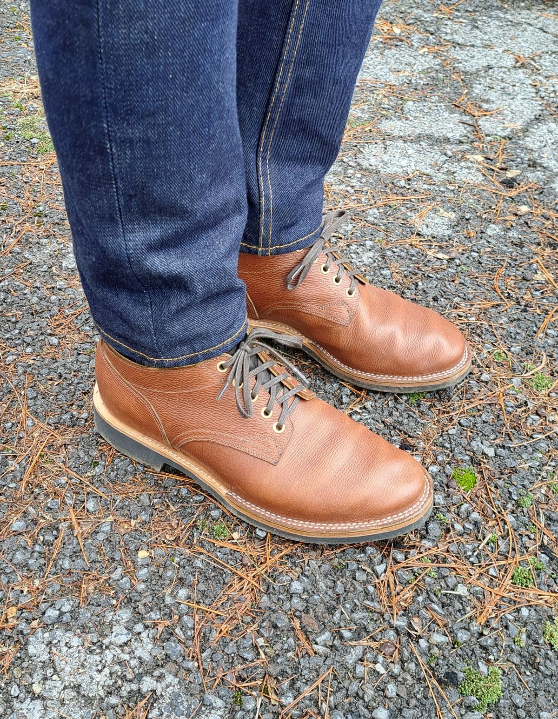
What's the camera's distance to the black rubber sole seen at (160, 461)? Use a full sentence.
In this image, the depth of the black rubber sole seen at (160, 461) is roughly 0.718 m.

